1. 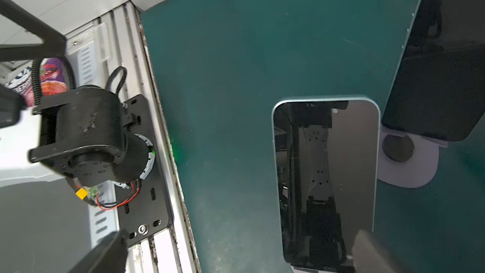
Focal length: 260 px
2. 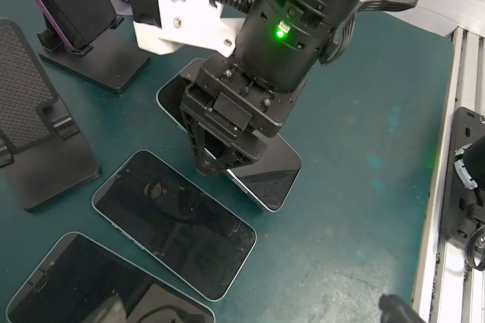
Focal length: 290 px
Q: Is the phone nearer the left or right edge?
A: left
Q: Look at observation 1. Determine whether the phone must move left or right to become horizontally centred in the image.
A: left
